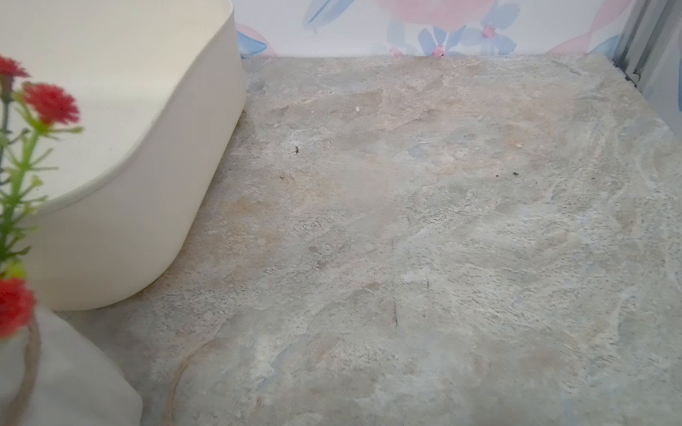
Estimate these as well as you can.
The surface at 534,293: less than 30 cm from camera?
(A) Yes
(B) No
(A)
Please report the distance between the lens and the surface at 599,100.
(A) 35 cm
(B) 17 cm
(A)
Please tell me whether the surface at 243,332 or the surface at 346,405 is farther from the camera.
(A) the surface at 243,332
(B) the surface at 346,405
(A)
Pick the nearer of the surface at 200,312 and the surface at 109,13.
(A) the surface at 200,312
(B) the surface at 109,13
(A)
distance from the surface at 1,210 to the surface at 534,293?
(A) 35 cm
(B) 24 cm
(B)
